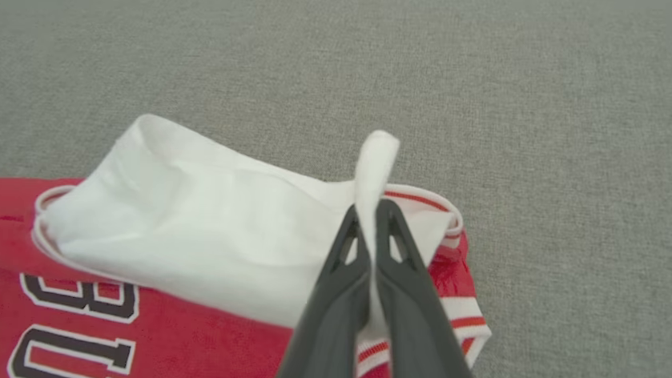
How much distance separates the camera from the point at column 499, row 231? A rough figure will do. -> Around 19 cm.
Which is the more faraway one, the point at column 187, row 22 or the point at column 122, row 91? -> The point at column 187, row 22.
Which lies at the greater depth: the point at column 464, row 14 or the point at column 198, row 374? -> The point at column 464, row 14.
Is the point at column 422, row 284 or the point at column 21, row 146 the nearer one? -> The point at column 422, row 284.
